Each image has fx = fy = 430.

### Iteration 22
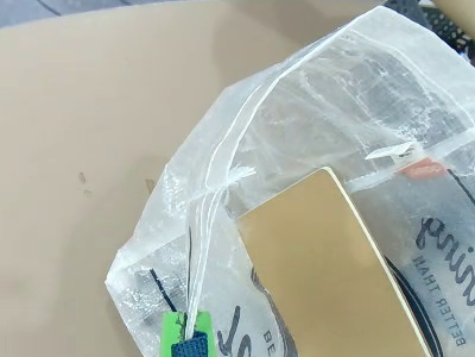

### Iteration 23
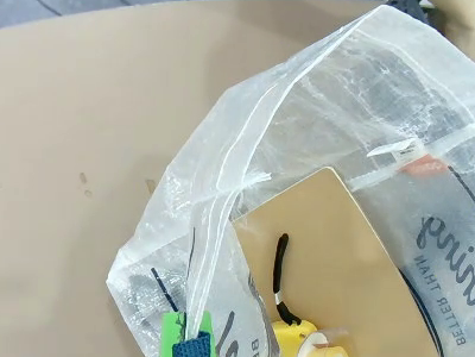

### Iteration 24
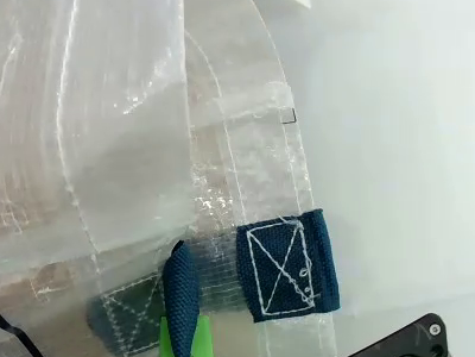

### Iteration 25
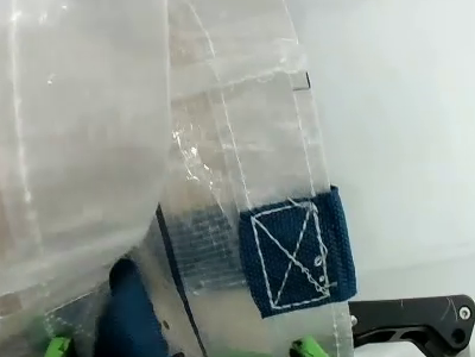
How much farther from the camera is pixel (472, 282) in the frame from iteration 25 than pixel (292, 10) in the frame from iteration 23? 81.5 cm
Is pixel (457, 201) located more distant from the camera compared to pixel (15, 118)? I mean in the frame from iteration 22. no
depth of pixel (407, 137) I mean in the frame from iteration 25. roughly 134.8 cm
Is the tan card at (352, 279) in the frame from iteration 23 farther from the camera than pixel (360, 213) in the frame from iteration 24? no
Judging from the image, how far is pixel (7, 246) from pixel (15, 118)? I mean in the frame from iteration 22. roughly 11.7 cm
